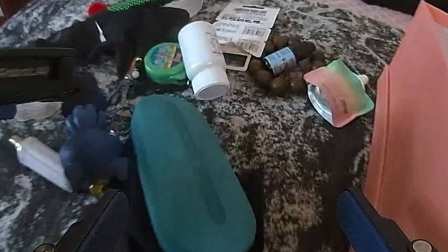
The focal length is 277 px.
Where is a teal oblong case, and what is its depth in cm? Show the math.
Pixel: (191, 183)
Opposite edges: (144, 200), (229, 163)
Span in pixels = √((229 − 144)² + (200 − 163)²) = 93 px
Physical span ≈ 6.2 cm
Distance = focal length × physical span ÷ span in pixels = 277 × 6.2 ÷ 93 = 18.5 cm
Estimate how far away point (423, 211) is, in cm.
11.3
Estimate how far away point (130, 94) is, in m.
0.28
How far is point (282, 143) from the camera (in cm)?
24.9
